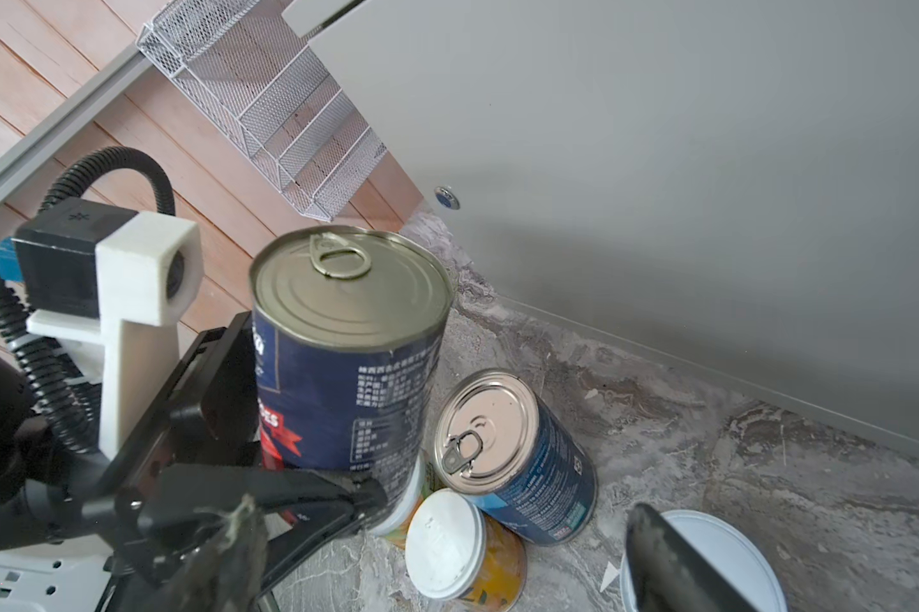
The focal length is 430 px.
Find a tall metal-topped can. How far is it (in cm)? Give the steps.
Pixel: (353, 294)
Edges: (253, 336), (432, 376)
Span in pixels = √((432 - 253)² + (376 - 336)²) = 183 px
Real span ≈ 6.2 cm
Distance from the camera = focal length × real span / span in pixels = 430 × 6.2 / 183 = 14.6 cm
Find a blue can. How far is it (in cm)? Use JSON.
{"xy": [510, 458], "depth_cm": 27.2}
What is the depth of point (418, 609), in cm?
36.0
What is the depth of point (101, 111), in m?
0.567
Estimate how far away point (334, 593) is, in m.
0.416
